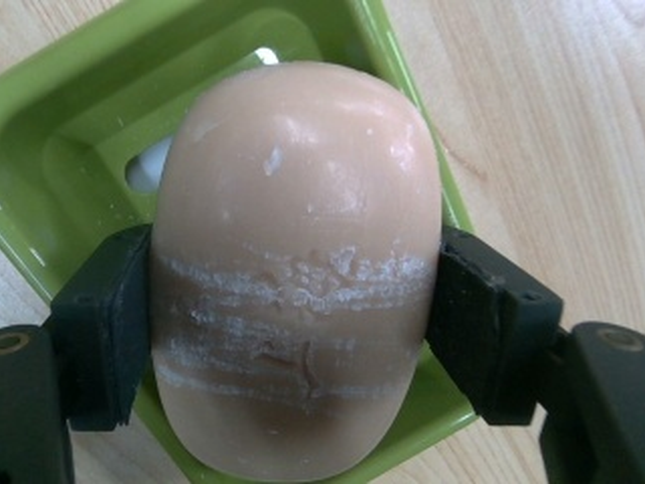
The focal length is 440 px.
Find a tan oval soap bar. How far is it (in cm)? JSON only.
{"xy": [295, 230], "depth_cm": 6.6}
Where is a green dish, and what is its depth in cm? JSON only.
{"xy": [85, 105], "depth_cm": 9.9}
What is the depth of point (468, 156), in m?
0.132
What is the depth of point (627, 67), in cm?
12.9
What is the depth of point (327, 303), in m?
0.069
